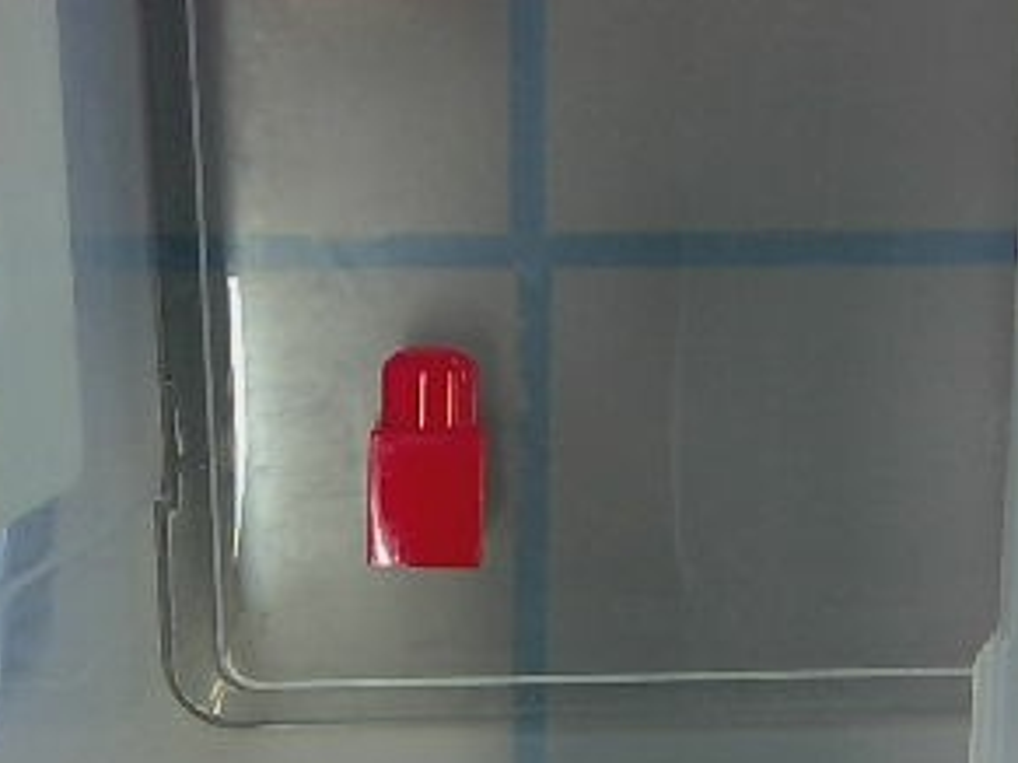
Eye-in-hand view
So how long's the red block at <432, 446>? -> about 0.060m
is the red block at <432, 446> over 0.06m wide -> no
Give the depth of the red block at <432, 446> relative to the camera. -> about 0.430m
